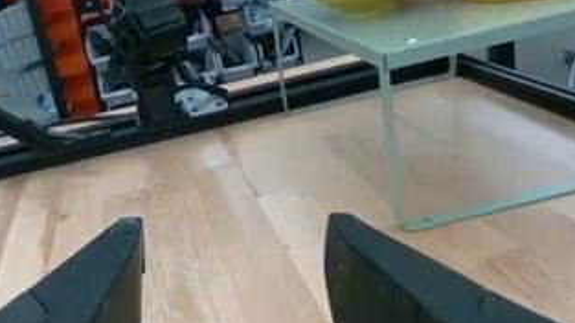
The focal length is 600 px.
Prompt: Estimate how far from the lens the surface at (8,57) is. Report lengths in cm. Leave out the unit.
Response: 258

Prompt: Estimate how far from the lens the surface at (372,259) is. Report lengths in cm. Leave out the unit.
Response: 9

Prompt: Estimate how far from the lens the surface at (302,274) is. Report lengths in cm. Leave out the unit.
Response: 43

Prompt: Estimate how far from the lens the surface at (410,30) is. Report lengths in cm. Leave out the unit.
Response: 45

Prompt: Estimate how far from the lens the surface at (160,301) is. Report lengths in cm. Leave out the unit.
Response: 41

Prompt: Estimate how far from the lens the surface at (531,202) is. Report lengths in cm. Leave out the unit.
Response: 48

